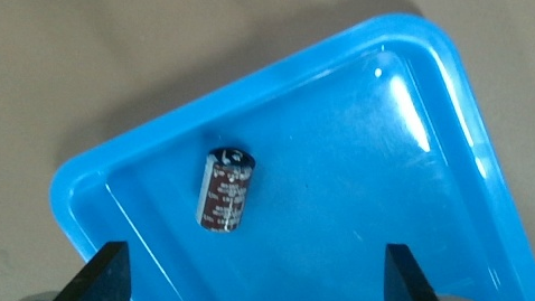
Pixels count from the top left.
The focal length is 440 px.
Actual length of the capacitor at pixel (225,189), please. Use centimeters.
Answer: approx. 5.2 centimeters
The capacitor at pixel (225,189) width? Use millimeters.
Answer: approx. 28 millimeters
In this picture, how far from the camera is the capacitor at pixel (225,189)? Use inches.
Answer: approx. 10.2 inches
